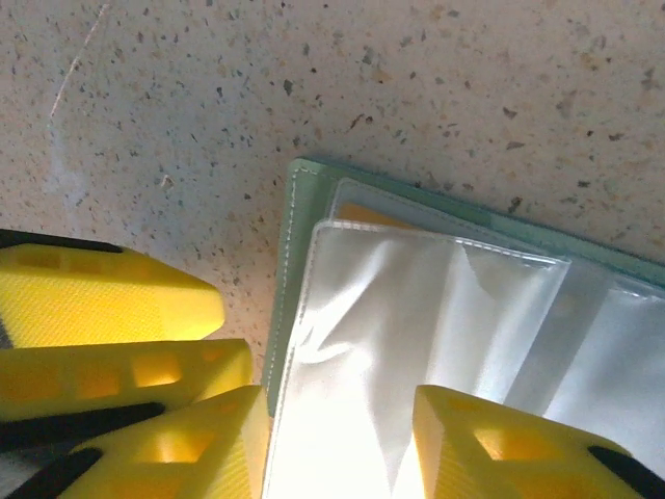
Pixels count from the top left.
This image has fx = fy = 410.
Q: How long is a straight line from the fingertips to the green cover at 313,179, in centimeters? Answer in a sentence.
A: From the end effector fingertips to the green cover at 313,179 it is 6.8 cm.
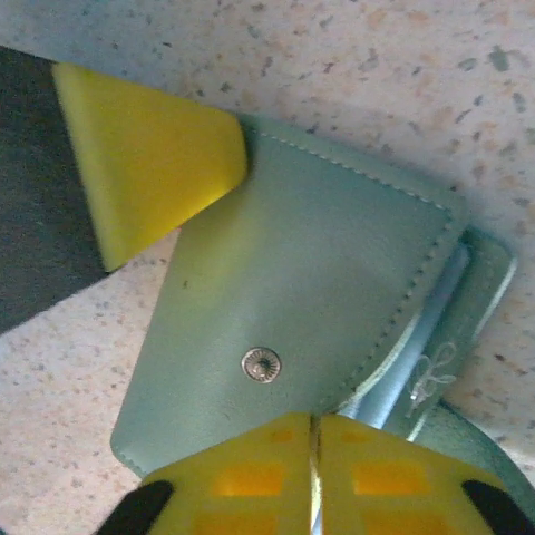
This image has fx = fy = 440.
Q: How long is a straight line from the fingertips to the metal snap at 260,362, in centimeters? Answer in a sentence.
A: From the end effector fingertips to the metal snap at 260,362 it is 2.0 cm.
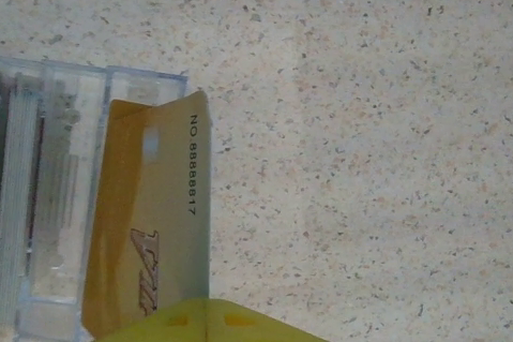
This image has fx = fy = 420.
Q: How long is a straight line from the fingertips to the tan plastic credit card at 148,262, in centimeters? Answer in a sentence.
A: From the end effector fingertips to the tan plastic credit card at 148,262 it is 3.5 cm.
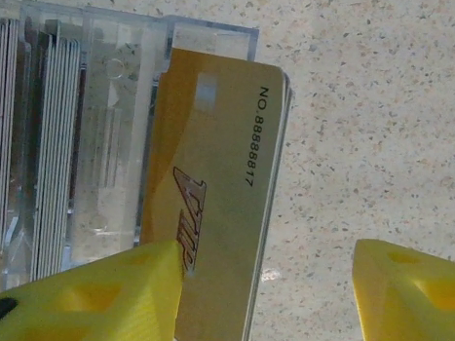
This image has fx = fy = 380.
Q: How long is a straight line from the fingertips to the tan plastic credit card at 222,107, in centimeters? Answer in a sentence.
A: From the end effector fingertips to the tan plastic credit card at 222,107 it is 4.3 cm.
